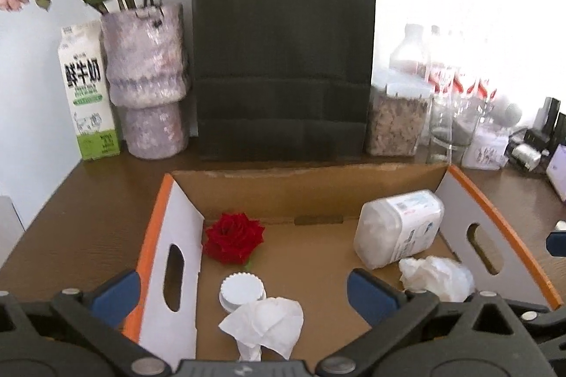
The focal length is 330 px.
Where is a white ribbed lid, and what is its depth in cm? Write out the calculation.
Pixel: (243, 292)
Edges: (219, 298), (261, 280)
Span in pixels = √((261 − 219)² + (298 − 280)²) = 46 px
Actual span ≈ 4.0 cm
Depth = focal length × actual span ÷ span in pixels = 330 × 4.0 ÷ 46 = 28.7 cm
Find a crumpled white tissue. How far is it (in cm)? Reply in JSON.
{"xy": [265, 322], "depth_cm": 23.2}
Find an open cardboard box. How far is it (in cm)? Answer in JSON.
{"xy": [308, 188], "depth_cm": 34.5}
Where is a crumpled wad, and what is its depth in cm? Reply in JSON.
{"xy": [437, 277], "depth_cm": 21.5}
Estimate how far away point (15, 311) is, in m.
0.069
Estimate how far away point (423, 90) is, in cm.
42.4
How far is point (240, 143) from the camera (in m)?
0.488
